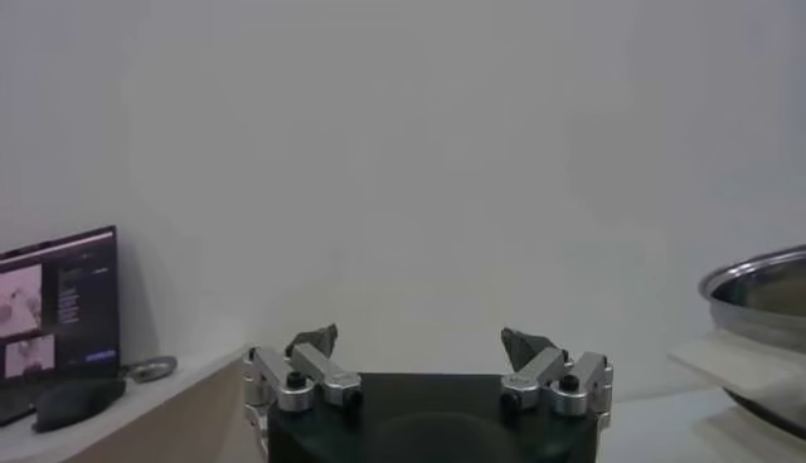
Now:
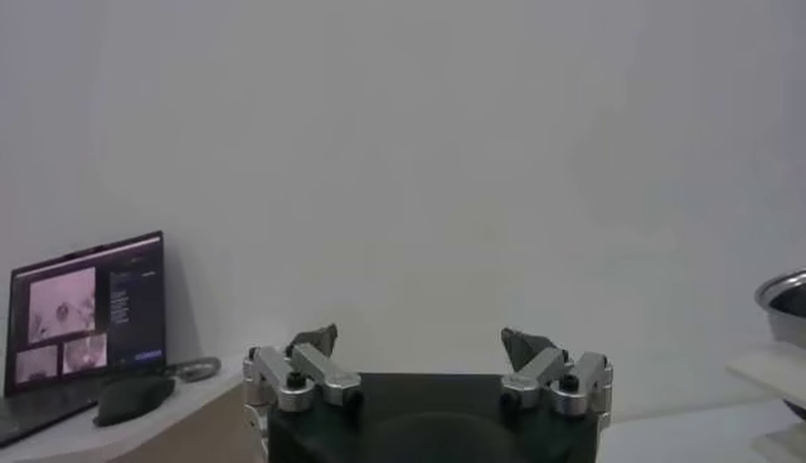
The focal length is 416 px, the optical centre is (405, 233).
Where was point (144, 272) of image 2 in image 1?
[95, 269]
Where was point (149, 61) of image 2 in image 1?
[99, 46]
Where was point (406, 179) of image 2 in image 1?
[369, 173]
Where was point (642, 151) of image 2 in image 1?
[601, 147]
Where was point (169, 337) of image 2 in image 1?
[123, 337]
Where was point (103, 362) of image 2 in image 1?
[51, 364]
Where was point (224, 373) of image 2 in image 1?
[181, 372]
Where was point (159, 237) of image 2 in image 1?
[111, 232]
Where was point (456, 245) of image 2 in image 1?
[420, 240]
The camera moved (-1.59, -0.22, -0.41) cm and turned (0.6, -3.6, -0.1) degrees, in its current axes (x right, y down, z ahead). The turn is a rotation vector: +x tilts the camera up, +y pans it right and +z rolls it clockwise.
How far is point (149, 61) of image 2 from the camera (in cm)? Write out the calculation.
Same point in image 1: (99, 46)
Lens distortion: small
Corrected for the turn = (99, 46) rotated by (-0.6, 3.6, 0.1) degrees = (139, 58)
Parallax in x = 139 - 149 = -10 px
Pixels from centre = 139 - 405 = -266 px
Depth = (focal length * move right - pixels from centre * move ahead) / parallax = (416 * (-1.59) - (-266) * (-0.41)) / (-10) = (-661.44 - 109.06) / (-10) = -770.5 / (-10) = 77.0 cm
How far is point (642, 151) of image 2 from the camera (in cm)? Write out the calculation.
Same point in image 1: (601, 147)
Lens distortion: small
Corrected for the turn = (601, 147) rotated by (-0.6, 3.6, 0.1) degrees = (634, 149)
Parallax in x = 634 - 642 = -8 px, too small to triangulate
Estimated depth ~ 59.0 cm
